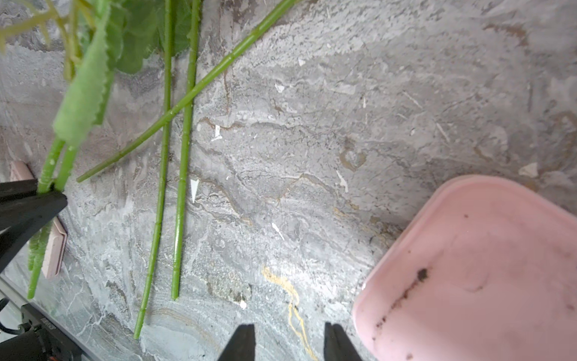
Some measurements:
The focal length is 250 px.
distance camera to the surface at (429, 117):
12.5 cm
farther from lens, the surface at (105, 270) or the surface at (561, 192):
the surface at (105, 270)
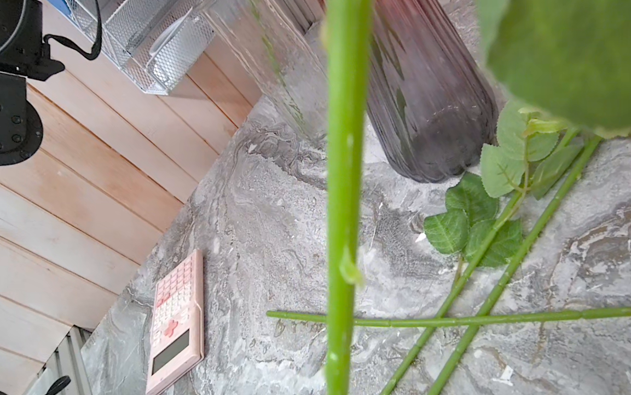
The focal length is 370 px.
distance camera to the surface at (231, 376):
35.3 cm
farther from lens, the surface at (481, 125) or the surface at (558, 275):
the surface at (481, 125)
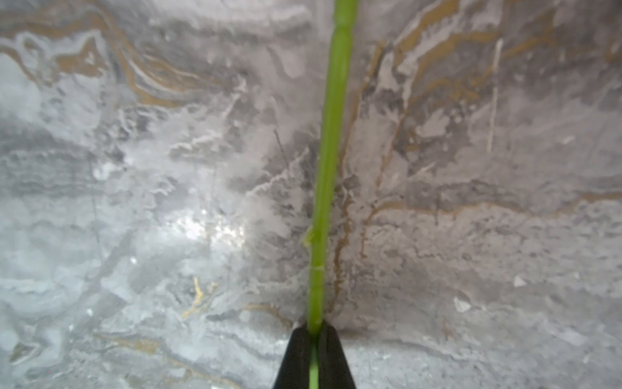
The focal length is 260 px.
distance camera to the surface at (311, 322):
9.0 cm
farther from lens, the surface at (516, 55) or the surface at (526, 374):
the surface at (526, 374)
